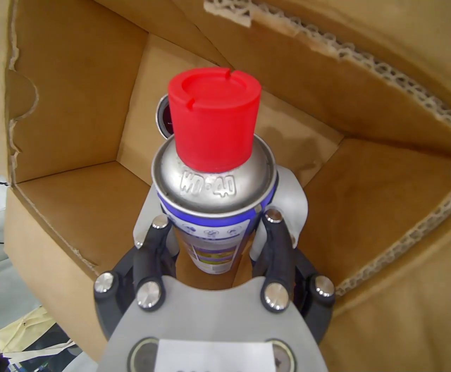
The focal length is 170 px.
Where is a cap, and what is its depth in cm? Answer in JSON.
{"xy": [213, 104], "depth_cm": 5.3}
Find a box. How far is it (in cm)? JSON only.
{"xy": [354, 111], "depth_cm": 8.9}
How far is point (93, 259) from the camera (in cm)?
16.8
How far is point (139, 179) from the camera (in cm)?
30.1
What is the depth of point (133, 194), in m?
0.266
